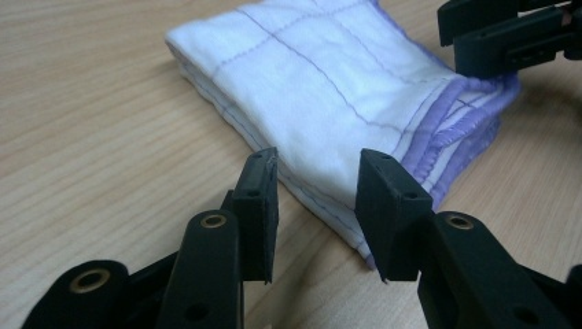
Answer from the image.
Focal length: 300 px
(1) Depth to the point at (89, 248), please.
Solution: Depth: 10.6 cm.
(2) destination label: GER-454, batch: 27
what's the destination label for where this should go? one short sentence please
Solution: it should go to GER-454.
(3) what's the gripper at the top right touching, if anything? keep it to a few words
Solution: the purple-edged corner of the cloth
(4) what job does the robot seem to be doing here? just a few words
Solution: folding or handling a cloth
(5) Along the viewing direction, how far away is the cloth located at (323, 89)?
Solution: Its depth is about 13.5 cm.
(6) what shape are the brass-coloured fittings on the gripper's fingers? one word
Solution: round
